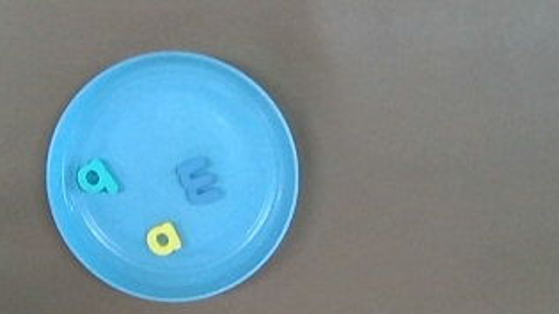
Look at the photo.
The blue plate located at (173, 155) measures 198 mm across.
